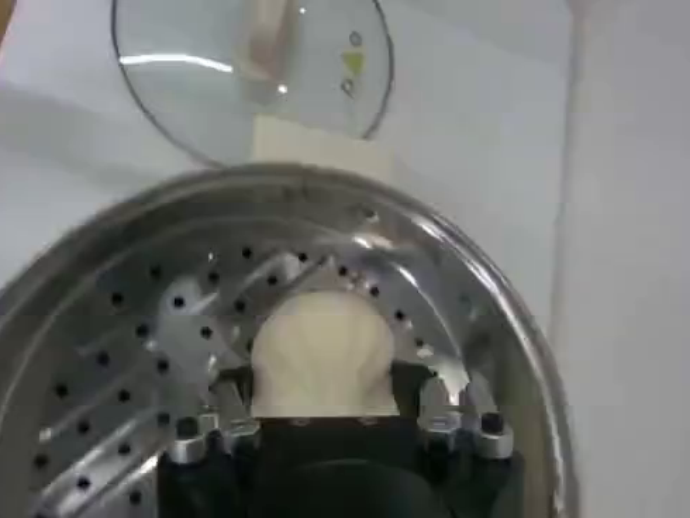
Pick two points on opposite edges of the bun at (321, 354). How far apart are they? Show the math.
True size ~ 6.1 cm
Endpoints: (251, 354), (393, 354)
Apparent size = 393 - 251 = 142 px
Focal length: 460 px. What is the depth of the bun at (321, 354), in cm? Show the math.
Distance from the camera = focal length * true size / apparent size = 460 * 6.1 / 142 = 19.8 cm
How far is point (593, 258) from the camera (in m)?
0.479
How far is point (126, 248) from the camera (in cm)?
24.4
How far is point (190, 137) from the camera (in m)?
0.431
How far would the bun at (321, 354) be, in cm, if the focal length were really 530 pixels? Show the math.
Distance from the camera = focal length * true size / apparent size = 530 * 6.1 / 142 = 22.8 cm
